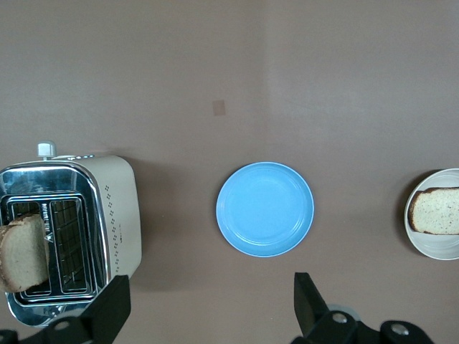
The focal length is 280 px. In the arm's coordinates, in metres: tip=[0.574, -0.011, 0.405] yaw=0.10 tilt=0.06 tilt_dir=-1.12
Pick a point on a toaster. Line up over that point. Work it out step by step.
Toaster: at (68, 233)
Going straight down, the gripper lands at: (222, 177)
Error right in the picture ~ -0.237 m
Error up in the picture ~ -0.059 m
Picture right, in the arm's axes = (cos(yaw), sin(yaw)) = (cos(0.10), sin(0.10)) = (0.995, 0.100)
Picture up, in the arm's axes = (-sin(yaw), cos(yaw)) = (-0.100, 0.995)
Move = error right * picture right + error up * picture up = -0.237 * (0.995, 0.100) + (-0.059) * (-0.100, 0.995) = (-0.230, -0.082) m
Goal = tip + move = (0.574, -0.011) + (-0.230, -0.082) = (0.344, -0.093) m
Length of the move = sqrt((-0.230)**2 + (-0.082)**2) = 0.244 m
Already lined up (within 0.02 m)? 0.244 >= 0.02, so no
